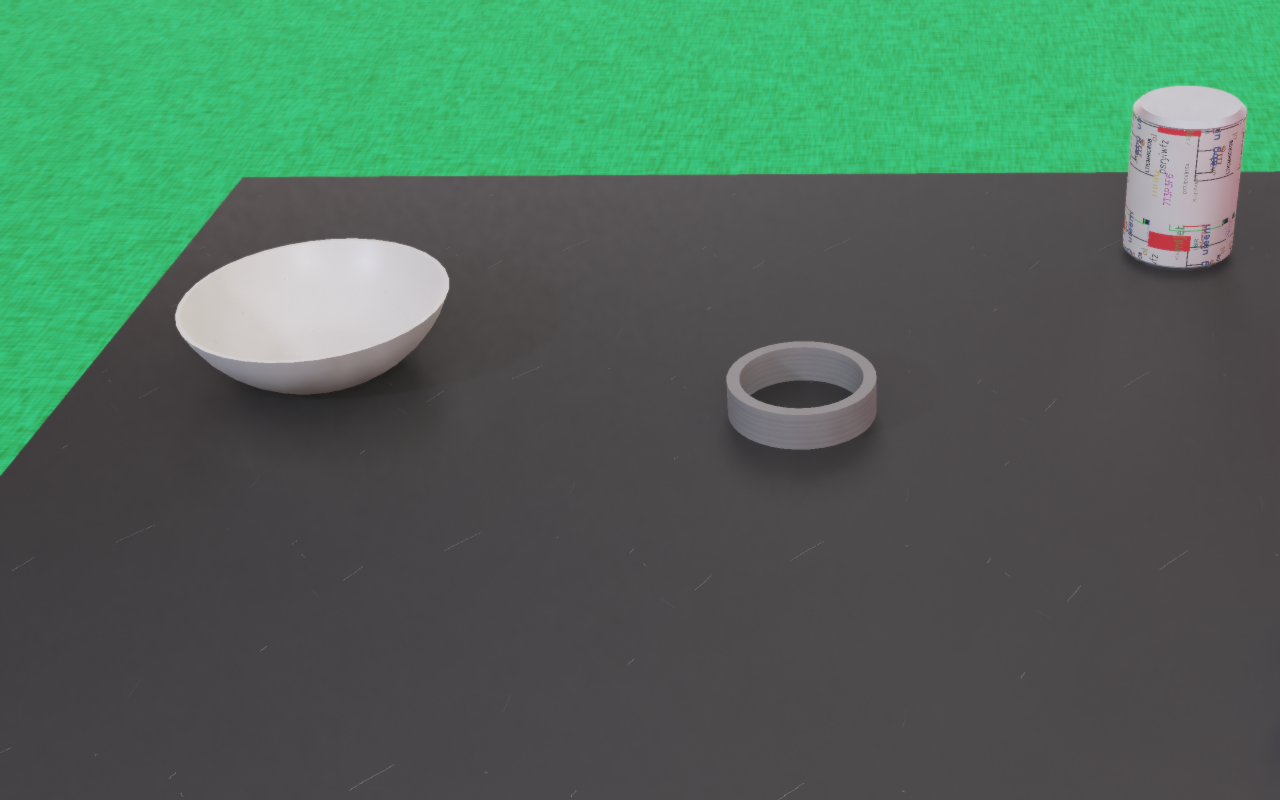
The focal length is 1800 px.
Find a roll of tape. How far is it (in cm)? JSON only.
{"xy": [801, 420], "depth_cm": 106.2}
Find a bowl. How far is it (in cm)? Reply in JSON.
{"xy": [314, 313], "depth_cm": 124.7}
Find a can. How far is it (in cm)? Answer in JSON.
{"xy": [1183, 177], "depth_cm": 120.4}
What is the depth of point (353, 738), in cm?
87.0
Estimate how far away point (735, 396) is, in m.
1.084
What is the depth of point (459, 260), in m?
1.331
